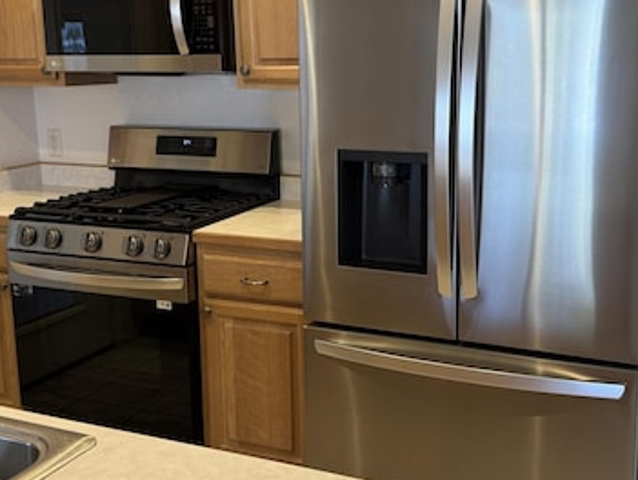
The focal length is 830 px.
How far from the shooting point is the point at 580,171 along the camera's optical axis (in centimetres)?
189

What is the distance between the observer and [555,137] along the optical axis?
6.23ft

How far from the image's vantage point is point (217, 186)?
3.20 meters

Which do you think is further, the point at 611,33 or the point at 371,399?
the point at 371,399

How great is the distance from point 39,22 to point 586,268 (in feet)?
7.29

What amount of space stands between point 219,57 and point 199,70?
0.28 feet

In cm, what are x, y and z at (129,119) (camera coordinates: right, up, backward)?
(-77, 49, -339)

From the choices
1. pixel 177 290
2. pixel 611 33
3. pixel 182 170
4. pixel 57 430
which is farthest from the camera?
pixel 182 170

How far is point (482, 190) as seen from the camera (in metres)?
1.99

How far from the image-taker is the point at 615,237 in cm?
189

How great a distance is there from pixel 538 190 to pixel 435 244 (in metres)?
0.29

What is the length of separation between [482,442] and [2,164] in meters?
2.35

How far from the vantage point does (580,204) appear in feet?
6.25

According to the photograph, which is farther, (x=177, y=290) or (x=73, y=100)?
(x=73, y=100)

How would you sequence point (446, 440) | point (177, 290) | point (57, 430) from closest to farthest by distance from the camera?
point (57, 430) < point (446, 440) < point (177, 290)

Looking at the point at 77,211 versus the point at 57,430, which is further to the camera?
the point at 77,211

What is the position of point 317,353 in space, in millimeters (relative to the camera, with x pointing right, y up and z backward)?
(-4, -314, -2326)

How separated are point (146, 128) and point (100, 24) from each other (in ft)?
1.74

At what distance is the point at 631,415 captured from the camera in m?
1.97

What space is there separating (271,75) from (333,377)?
1012 mm

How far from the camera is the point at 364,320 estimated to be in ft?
7.37

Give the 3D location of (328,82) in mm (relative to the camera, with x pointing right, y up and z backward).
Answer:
(24, 410, -2145)

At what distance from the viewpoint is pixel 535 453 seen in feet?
6.84
